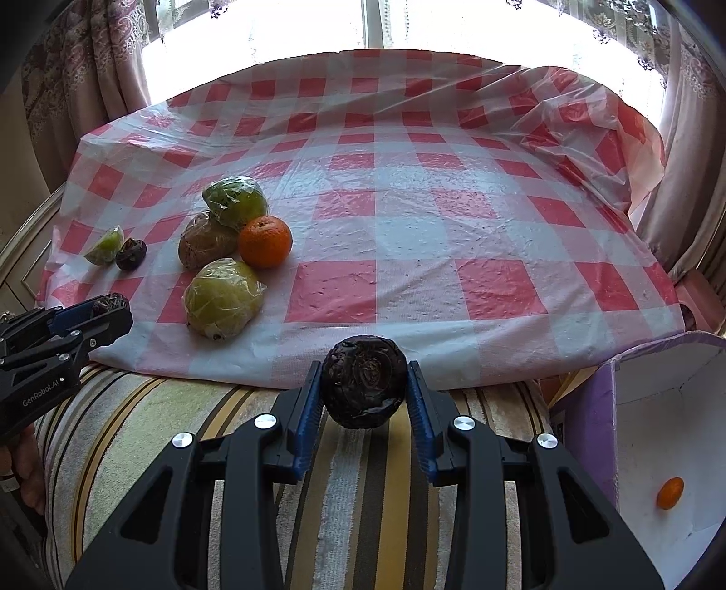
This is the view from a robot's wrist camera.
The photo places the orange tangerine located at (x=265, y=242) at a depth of 180 millimeters.
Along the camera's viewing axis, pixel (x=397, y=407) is 108 millimeters out.
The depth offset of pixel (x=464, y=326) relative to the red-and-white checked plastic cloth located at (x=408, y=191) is -107 millimeters.
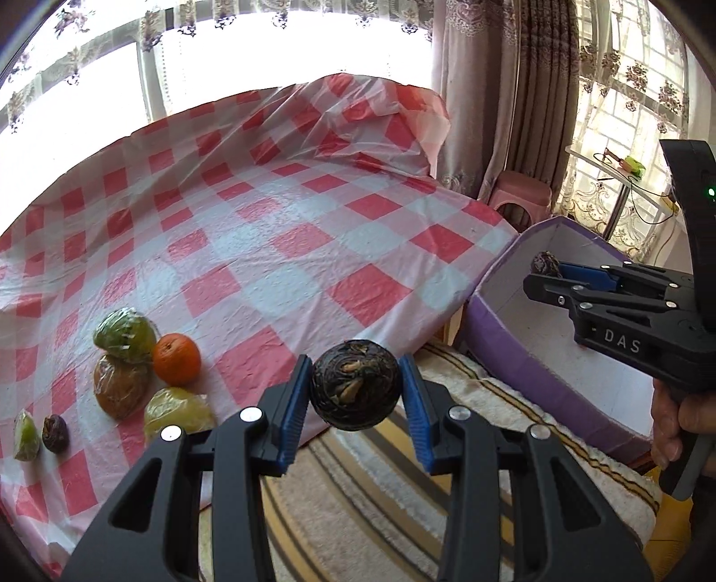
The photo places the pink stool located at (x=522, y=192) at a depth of 976 millimeters.
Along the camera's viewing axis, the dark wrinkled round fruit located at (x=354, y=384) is 101 millimeters out.
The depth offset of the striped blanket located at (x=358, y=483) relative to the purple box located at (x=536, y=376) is -53 millimeters.
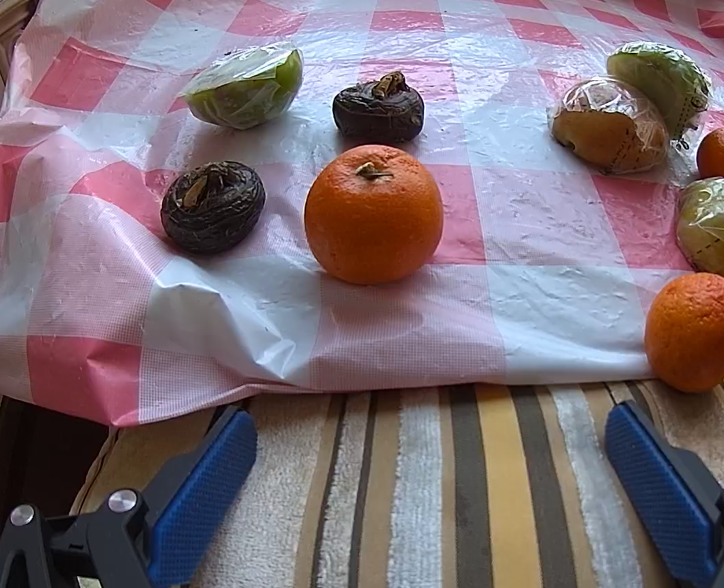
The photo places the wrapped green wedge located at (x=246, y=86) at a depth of 166 millimeters.
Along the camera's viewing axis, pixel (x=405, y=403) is 116 millimeters out.
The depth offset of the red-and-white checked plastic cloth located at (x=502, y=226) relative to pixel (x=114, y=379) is 47 millimeters.
